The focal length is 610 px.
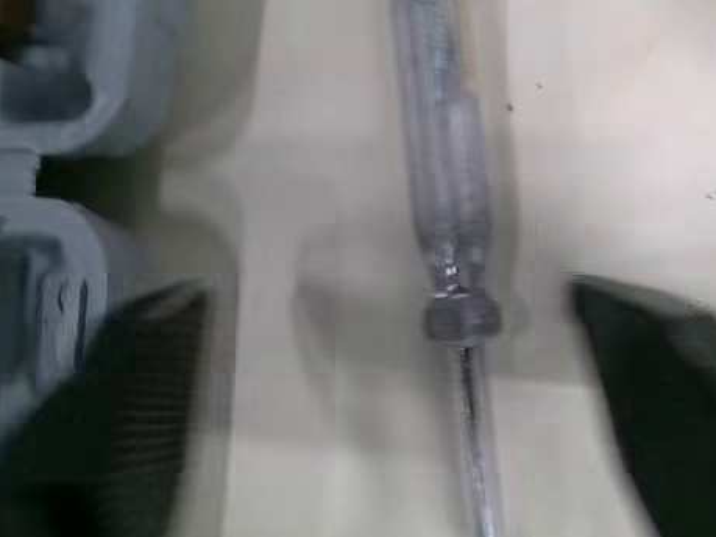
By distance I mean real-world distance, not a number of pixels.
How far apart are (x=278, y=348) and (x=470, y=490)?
43 millimetres

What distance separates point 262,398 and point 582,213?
0.067 m

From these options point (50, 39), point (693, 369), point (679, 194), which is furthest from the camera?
point (50, 39)

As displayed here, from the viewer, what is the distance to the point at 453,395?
10.8 cm

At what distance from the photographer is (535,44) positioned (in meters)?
0.109

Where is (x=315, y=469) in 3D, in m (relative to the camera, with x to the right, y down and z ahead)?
(-0.008, 0.037, 0.114)

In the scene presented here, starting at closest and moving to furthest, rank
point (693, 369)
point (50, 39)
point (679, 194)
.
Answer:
point (693, 369) < point (679, 194) < point (50, 39)

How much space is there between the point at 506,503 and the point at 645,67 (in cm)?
7.9

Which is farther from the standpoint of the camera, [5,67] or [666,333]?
[5,67]

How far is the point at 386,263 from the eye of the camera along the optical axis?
112 mm

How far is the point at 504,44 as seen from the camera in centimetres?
11.0

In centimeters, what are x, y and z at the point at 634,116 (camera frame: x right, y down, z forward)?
(4.7, -2.6, 10.5)

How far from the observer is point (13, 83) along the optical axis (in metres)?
0.116

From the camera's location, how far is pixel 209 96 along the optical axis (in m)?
0.118

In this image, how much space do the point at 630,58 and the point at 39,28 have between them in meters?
0.118

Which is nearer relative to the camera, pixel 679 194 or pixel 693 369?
pixel 693 369

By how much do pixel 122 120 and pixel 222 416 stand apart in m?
0.058

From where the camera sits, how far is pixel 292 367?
0.115 meters

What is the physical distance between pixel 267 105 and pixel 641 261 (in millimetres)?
73

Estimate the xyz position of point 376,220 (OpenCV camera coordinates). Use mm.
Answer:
(3, -9, 112)

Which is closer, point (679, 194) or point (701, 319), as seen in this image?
point (701, 319)

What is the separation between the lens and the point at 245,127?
0.117 metres

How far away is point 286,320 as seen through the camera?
0.116m
